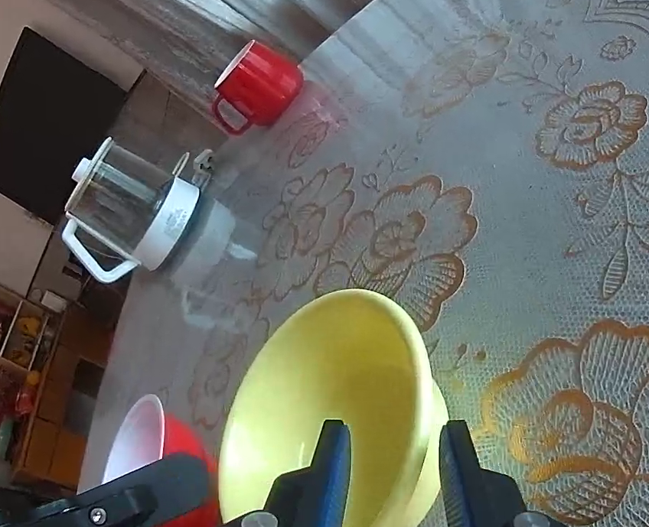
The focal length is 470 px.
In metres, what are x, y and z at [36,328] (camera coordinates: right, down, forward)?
(-2.051, 0.395, 2.848)

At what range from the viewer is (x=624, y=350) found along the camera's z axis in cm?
12.6

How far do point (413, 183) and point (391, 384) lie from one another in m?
0.129

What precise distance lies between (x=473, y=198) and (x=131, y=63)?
1905 millimetres

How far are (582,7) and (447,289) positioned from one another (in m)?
0.205

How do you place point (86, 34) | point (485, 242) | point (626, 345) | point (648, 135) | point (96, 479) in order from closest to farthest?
point (626, 345), point (648, 135), point (485, 242), point (96, 479), point (86, 34)

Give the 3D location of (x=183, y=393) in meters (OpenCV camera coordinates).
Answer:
(-0.122, 0.107, 0.376)

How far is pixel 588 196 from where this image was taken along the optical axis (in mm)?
167

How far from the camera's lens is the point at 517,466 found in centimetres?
13.5

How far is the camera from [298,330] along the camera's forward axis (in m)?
0.204

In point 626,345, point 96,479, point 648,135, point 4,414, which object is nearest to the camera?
point 626,345

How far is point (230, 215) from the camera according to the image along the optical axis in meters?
0.505

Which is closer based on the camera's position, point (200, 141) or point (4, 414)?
point (200, 141)

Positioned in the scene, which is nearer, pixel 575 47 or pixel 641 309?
pixel 641 309

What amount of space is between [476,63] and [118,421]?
0.519 m

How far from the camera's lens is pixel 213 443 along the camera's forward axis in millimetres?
298

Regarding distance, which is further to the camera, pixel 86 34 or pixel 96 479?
pixel 86 34

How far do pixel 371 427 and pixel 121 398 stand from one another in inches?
17.65

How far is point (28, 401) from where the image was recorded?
2.404m

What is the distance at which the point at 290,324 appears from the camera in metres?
0.205

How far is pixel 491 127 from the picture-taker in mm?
239

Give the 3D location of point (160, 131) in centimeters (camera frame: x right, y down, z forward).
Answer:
(-74.3, -59.2, 196.4)

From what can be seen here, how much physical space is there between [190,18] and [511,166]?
5.588 feet
